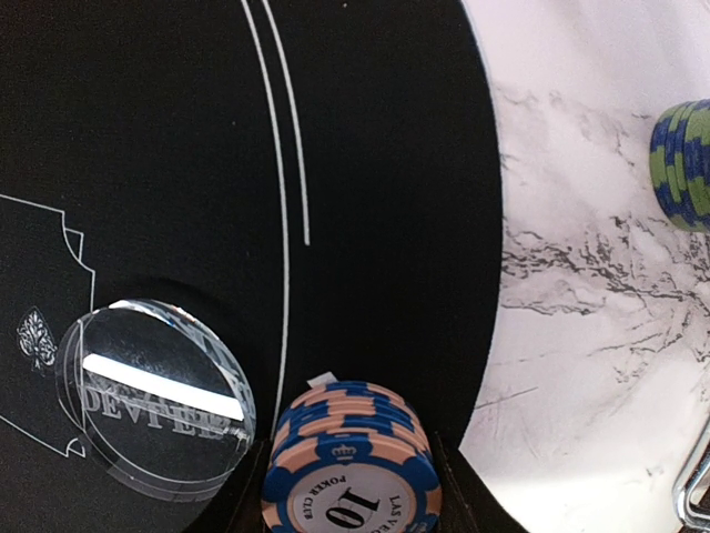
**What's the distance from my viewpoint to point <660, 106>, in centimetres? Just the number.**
8.1

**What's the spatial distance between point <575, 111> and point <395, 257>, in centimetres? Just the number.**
6.2

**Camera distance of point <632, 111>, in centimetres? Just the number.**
8.2

